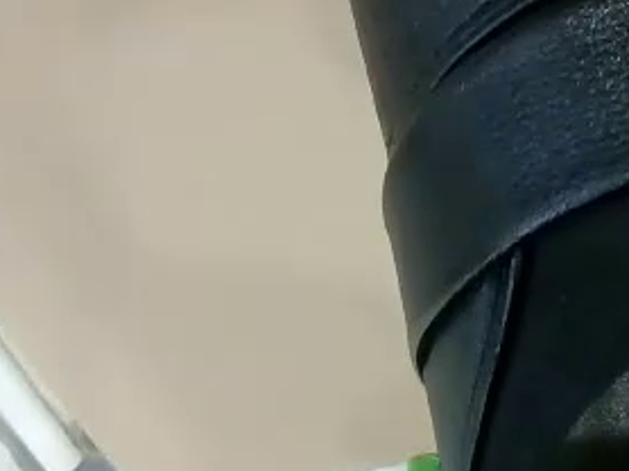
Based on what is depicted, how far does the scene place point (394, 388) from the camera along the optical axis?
0.525m

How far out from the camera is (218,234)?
1.435 feet

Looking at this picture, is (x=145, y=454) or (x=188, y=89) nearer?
(x=188, y=89)

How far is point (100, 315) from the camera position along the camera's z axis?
471 mm

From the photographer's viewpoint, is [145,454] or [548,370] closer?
[548,370]

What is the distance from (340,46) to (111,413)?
296 millimetres

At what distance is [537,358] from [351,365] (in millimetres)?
432

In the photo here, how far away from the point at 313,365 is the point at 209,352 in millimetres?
66

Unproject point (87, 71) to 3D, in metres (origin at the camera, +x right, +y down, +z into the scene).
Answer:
(-0.107, -0.078, 0.372)

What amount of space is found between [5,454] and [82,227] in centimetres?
165.6

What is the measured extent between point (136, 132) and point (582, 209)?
34.0 cm

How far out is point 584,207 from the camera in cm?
7.9

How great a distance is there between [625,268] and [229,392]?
1.509 ft

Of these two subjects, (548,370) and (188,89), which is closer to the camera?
(548,370)

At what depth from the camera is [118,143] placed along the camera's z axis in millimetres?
398

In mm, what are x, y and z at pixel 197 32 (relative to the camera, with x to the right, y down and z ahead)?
(-53, -92, 364)

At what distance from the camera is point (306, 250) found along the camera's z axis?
1.470 feet

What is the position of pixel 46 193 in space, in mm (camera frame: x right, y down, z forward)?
(-140, -23, 413)

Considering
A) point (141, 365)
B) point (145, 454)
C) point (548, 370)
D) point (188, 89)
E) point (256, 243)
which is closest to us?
point (548, 370)

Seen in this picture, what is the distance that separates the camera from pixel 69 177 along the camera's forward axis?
1.342 feet

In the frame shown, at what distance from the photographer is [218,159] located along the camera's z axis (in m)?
0.409

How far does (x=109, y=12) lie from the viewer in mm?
355

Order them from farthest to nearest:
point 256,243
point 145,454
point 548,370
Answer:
point 145,454 > point 256,243 > point 548,370
